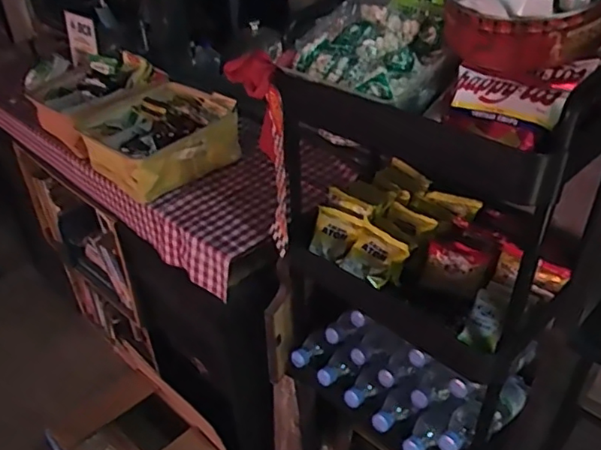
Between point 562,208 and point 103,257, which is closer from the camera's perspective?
point 562,208

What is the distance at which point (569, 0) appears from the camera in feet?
2.006

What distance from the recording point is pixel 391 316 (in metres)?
0.950

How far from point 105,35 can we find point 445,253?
1.424 m

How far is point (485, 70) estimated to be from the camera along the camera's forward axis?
27.26 inches

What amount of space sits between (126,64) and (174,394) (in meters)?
0.892

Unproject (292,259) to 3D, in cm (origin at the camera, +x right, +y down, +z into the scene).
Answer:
(-1.5, 6.5, 106.2)

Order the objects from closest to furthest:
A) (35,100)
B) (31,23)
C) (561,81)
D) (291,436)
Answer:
(561,81) < (291,436) < (35,100) < (31,23)

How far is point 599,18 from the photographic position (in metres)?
0.622

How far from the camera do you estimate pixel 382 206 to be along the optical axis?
3.305ft

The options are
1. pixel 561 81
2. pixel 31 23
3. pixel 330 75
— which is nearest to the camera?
pixel 561 81

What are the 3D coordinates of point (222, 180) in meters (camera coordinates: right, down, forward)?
(-0.173, -0.099, 1.261)

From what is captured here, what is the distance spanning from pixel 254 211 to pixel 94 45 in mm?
933

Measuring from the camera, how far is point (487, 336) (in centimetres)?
83.1

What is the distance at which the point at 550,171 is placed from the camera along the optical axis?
1.966 ft

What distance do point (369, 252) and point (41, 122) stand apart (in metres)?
0.962

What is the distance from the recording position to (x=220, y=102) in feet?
4.273

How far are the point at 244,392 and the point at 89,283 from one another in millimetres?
848

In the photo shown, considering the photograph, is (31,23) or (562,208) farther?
(31,23)

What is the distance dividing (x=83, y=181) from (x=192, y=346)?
0.505 metres

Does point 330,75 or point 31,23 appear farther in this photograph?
point 31,23

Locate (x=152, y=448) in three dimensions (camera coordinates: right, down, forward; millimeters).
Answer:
(-374, 566, 1414)

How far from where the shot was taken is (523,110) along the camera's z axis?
0.622 meters
